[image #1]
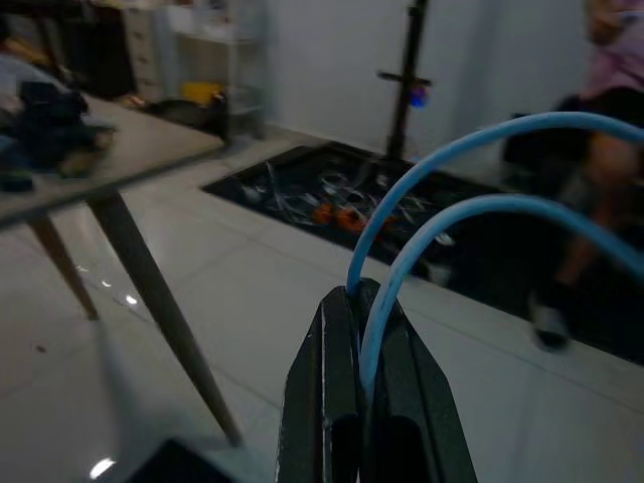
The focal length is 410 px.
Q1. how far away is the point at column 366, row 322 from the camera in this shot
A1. 8.2 cm.

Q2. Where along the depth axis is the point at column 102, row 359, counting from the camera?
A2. 109.8 cm.

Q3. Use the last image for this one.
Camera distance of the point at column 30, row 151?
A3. 48.5 cm.

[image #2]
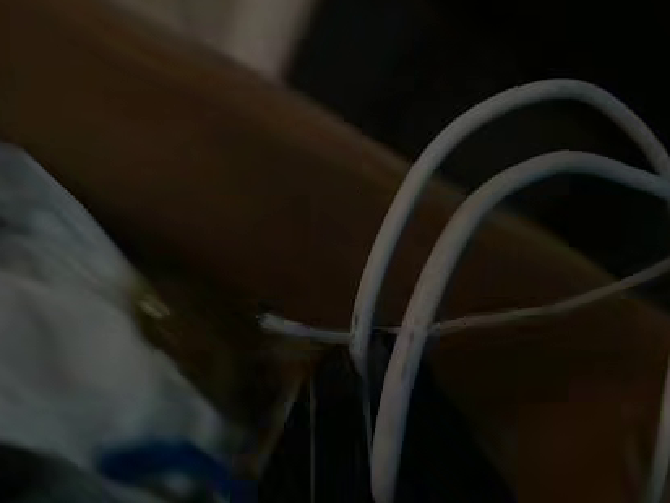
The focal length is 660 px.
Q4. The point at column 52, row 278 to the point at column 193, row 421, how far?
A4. 8.8 cm.

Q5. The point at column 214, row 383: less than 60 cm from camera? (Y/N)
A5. Y.

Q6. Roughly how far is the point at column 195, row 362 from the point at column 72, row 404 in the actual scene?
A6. 5.4 cm.

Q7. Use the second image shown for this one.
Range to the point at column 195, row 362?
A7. 28.8 cm.

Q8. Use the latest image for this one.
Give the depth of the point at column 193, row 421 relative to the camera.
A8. 27.2 cm.

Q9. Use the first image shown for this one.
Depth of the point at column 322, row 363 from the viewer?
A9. 7.1 cm.

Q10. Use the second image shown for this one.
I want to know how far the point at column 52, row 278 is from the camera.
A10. 28.3 cm.

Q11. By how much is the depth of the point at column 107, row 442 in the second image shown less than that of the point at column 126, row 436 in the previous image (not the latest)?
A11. 67.5 cm.

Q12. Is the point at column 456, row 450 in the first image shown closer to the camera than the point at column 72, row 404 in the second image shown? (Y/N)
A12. Y.

